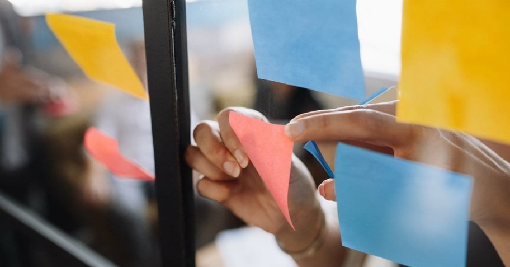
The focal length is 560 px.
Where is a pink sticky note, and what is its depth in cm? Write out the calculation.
Position in the image: (267, 155)
Edges: (249, 117), (293, 226)
Size in the image = √((293 - 249)² + (226 - 117)²) = 118 px
Real size ≈ 6.9 cm
Depth = focal length · real size / size in the image = 560 · 6.9 / 118 = 32.7 cm
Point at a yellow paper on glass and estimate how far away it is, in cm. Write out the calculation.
Position in the image: (96, 51)
Edges: (46, 14), (147, 98)
Size in the image = √((147 - 46)² + (98 - 14)²) = 131 px
Real size ≈ 9.7 cm
Depth = focal length · real size / size in the image = 560 · 9.7 / 131 = 41.5 cm
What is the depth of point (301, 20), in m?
0.295
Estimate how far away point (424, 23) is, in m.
0.264
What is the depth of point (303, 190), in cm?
35.4
